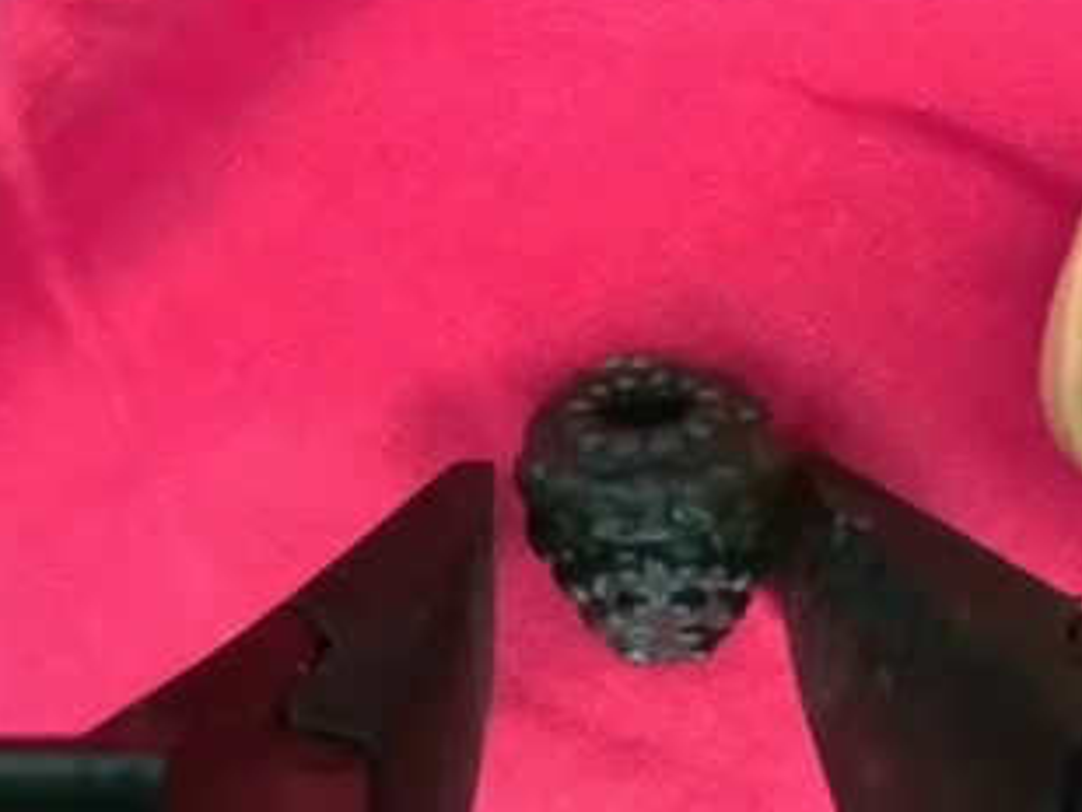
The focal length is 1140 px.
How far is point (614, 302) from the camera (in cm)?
10.6
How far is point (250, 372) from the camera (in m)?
0.109
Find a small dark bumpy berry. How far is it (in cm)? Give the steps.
Location: (653, 460)
Edges: (609, 639), (678, 364)
Apparent size = sqrt((678 - 609)^2 + (639 - 364)^2) = 284 px
True size ≈ 2.4 cm
Depth = focal length * true size / apparent size = 1140 * 2.4 / 284 = 9.6 cm
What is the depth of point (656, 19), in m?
0.106
